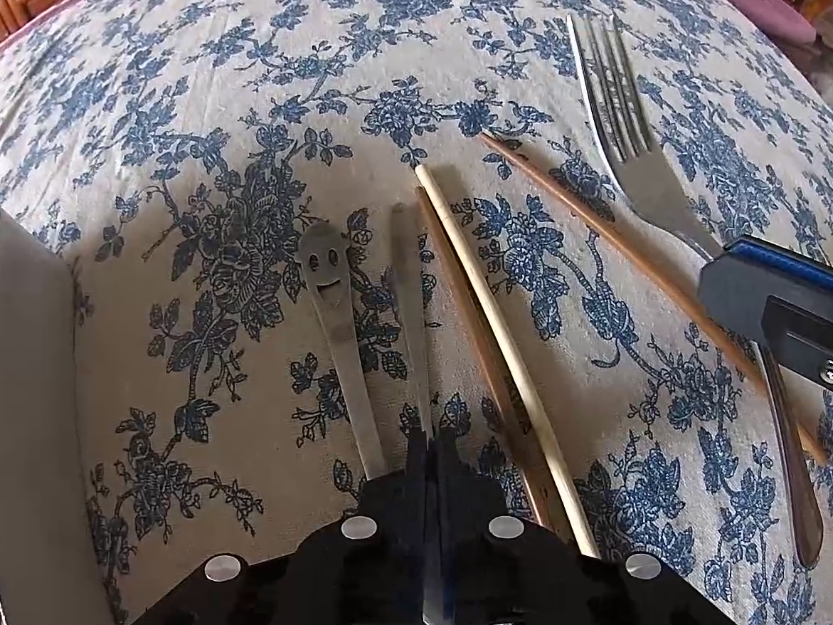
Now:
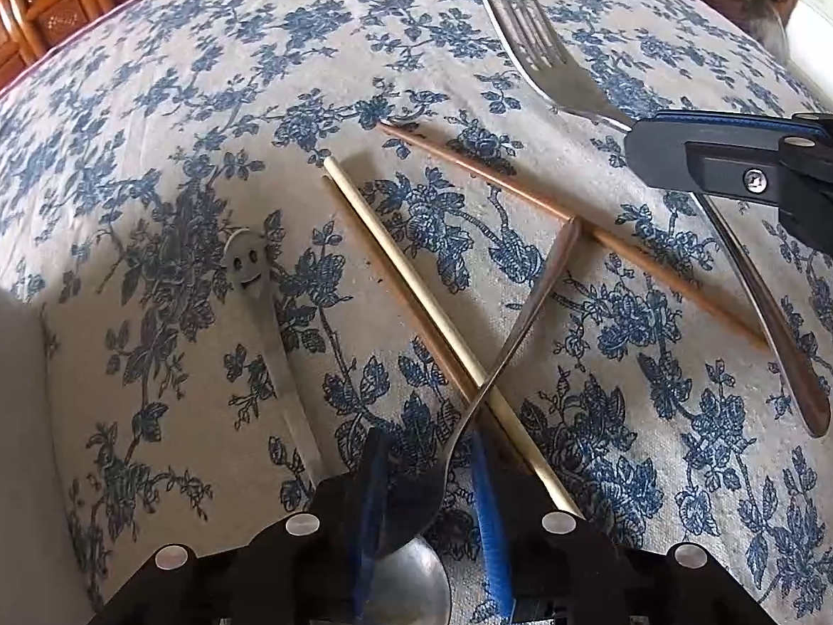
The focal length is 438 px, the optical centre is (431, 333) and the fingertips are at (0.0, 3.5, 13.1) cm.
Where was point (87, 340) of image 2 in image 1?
[127, 311]
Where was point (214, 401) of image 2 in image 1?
[275, 410]
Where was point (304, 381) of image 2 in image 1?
[381, 408]
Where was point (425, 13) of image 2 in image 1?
[528, 17]
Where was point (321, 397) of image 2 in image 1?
[397, 427]
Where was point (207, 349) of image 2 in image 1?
[271, 351]
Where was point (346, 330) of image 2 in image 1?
[431, 360]
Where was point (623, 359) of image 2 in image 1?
[686, 430]
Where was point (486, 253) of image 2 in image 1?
[579, 302]
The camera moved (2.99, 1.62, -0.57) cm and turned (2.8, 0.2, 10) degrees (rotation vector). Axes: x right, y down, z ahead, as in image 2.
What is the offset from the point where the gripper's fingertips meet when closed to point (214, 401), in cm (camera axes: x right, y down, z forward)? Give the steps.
Same point in image 1: (275, 410)
Lens distortion: too large to triangulate
Depth by eye ≈ 13.7 cm
Right of the camera ≈ -7.5 cm
Down from the camera ≈ 2.3 cm
Offset = (right, down, depth) - fingertips = (-7.5, 2.3, 13.7) - (0.0, 3.5, 13.1) = (-7.5, -1.2, 0.6) cm
Between the fingers? no
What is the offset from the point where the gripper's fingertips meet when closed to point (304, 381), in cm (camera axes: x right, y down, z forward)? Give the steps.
Same point in image 1: (381, 408)
Lens distortion: small
With the camera's turn undone = (381, 408) rotated by (-2.8, -0.2, -10) degrees = (395, 438)
Shift in x = 395 - 304 = 91 px
Pixels from centre = 395 - 431 = -36 px
Depth = (focal length * move right - pixels from centre * move ahead) / shift = (438 * 2.99 - (-36) * (-0.57)) / 91 = (1309.62 - 20.52) / 91 = 1289.1 / 91 = 14.2 cm
Right of the camera = (x - centre x) * depth / focal length = (304 - 431) * 14.2 / 438 = -4.1 cm
Down from the camera = (y - centre y) * depth / focal length = (381 - 333) * 14.2 / 438 = 1.6 cm
Offset = (right, down, depth) - fingertips = (-4.1, 1.6, 14.2) - (0.0, 3.5, 13.1) = (-4.1, -1.9, 1.1) cm
Between the fingers? no
